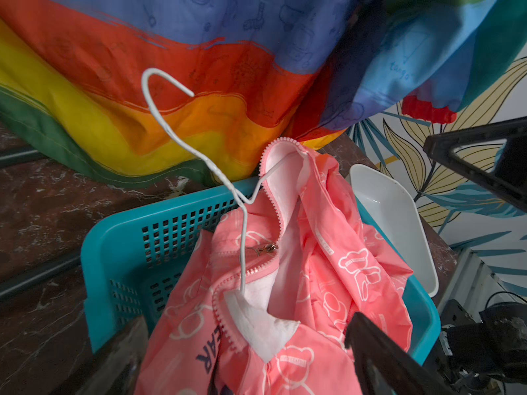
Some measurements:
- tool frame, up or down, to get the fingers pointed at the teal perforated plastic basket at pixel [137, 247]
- Down.
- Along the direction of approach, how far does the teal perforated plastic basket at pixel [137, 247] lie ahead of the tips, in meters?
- 0.128 meters.
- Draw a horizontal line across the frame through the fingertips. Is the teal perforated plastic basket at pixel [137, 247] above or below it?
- Above.
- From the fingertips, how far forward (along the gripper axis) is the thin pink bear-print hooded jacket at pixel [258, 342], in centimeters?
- 2.4 centimeters.
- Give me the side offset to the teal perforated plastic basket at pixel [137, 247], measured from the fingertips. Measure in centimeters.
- 11.9 centimeters to the left.
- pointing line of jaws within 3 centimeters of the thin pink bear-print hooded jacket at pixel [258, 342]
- No.
